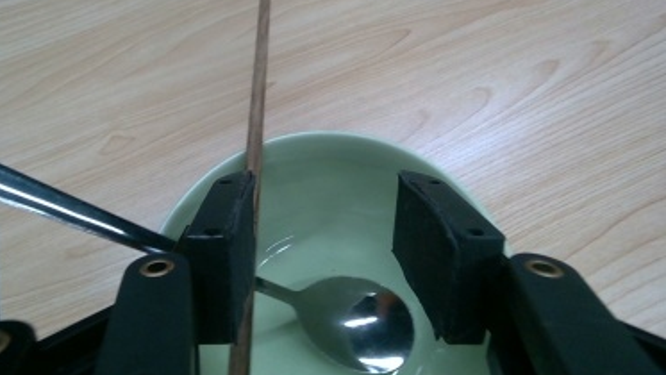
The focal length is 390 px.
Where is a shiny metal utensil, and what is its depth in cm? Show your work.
Position in the image: (354, 316)
Edges: (285, 287), (410, 349)
Size in pixels = sqrt((410 - 285)^2 + (349 - 287)^2) = 140 px
True size ≈ 5.4 cm
Depth = focal length * true size / size in pixels = 390 * 5.4 / 140 = 15.0 cm
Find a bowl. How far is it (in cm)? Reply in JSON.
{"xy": [327, 170], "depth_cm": 15.4}
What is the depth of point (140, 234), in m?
0.124
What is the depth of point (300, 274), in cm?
17.9
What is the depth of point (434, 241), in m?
0.083
